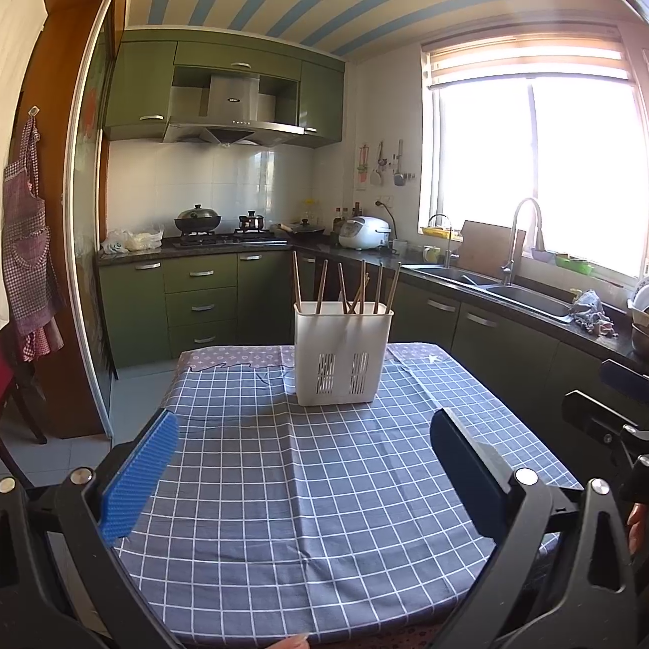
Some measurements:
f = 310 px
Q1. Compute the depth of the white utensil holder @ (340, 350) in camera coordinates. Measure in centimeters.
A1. 44.9 centimeters.

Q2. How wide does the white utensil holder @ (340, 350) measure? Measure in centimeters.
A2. My estimate is 13.9 centimeters.

